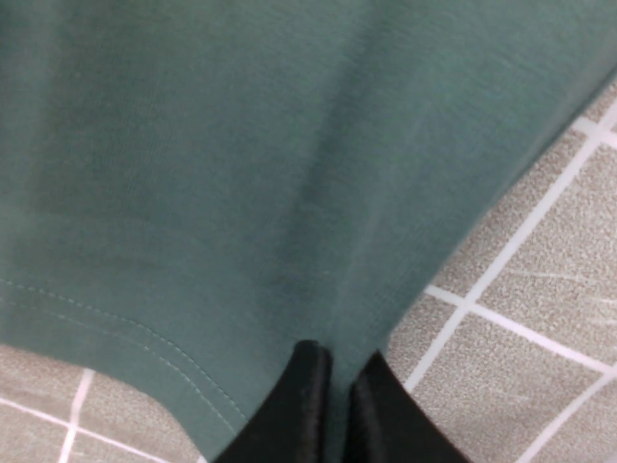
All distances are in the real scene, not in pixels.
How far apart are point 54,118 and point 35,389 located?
0.088 m

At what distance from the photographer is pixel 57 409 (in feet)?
0.571

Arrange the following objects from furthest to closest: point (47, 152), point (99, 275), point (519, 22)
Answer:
point (99, 275)
point (47, 152)
point (519, 22)

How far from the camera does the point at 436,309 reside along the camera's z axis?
0.147m

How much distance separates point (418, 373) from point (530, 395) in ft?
0.101

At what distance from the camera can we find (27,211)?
13.4 cm

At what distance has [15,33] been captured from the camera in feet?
0.381

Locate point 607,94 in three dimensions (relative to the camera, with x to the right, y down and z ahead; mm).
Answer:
(60, -28, 116)

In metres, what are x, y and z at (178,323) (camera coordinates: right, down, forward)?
(-0.034, 0.024, 0.152)

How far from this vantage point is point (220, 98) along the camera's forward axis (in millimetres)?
122

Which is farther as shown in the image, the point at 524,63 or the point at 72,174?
the point at 72,174

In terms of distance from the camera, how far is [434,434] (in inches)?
3.16

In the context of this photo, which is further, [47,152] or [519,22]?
[47,152]

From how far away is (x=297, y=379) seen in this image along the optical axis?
96mm

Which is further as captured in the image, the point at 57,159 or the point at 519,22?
the point at 57,159

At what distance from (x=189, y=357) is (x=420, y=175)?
79mm

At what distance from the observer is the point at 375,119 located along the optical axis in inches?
4.65

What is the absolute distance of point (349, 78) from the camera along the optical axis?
0.116m

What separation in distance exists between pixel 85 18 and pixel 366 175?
0.063 metres

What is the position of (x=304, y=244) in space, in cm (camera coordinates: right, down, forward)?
(-0.1, 0.3, 13.3)

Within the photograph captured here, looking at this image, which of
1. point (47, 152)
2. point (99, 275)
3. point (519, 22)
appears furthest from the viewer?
point (99, 275)

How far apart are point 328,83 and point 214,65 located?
0.077ft

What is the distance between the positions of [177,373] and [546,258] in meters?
0.099
